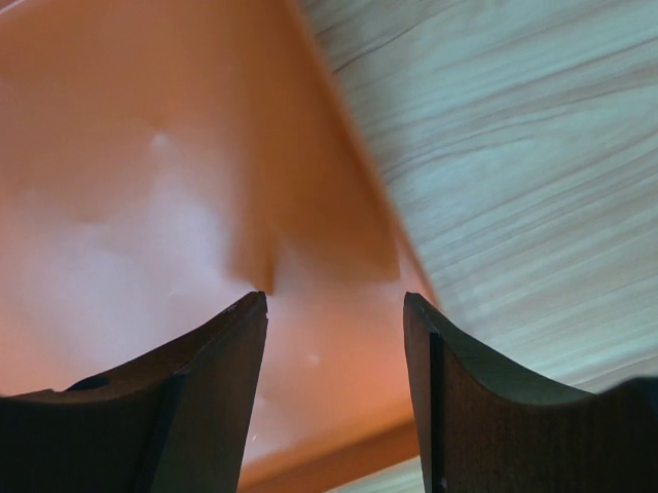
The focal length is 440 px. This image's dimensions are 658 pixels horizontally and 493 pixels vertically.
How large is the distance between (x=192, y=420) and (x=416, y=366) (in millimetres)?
57

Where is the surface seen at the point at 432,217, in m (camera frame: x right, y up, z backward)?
(0.036, 0.010, -0.151)

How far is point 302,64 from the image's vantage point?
0.421 feet

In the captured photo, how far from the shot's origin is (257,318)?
0.440ft

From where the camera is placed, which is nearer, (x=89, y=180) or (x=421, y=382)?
(x=421, y=382)

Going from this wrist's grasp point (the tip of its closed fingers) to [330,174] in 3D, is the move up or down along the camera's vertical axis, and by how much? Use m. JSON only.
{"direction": "up", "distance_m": 0.042}

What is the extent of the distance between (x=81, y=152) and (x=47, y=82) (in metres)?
0.021

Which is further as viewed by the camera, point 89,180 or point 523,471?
point 89,180

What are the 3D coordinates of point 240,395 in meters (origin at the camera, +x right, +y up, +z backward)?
(-0.023, -0.038, -0.115)

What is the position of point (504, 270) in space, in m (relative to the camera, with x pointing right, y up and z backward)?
(0.065, -0.009, -0.161)

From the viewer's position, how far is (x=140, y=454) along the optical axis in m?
0.062

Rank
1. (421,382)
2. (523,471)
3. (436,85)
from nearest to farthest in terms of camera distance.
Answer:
(523,471), (421,382), (436,85)

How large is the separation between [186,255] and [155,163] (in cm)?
3.3

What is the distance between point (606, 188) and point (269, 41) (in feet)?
0.397

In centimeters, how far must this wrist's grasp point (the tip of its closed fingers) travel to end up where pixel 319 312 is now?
1.9

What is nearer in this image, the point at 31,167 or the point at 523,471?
the point at 523,471

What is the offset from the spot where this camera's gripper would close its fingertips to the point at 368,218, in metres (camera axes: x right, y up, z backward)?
(0.012, 0.028, -0.001)

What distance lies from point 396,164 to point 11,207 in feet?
0.407

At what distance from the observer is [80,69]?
0.419 feet

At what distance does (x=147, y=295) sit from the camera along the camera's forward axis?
16.1 centimetres

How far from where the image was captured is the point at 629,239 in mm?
157

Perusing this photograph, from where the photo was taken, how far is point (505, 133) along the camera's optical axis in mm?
138

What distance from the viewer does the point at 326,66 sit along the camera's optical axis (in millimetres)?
128

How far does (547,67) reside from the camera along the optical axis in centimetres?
13.0

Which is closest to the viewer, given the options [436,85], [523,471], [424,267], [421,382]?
[523,471]

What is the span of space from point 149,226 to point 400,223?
8.4 centimetres

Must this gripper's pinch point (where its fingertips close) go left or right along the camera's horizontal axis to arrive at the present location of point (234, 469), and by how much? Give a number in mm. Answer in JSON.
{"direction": "left", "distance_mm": 25}
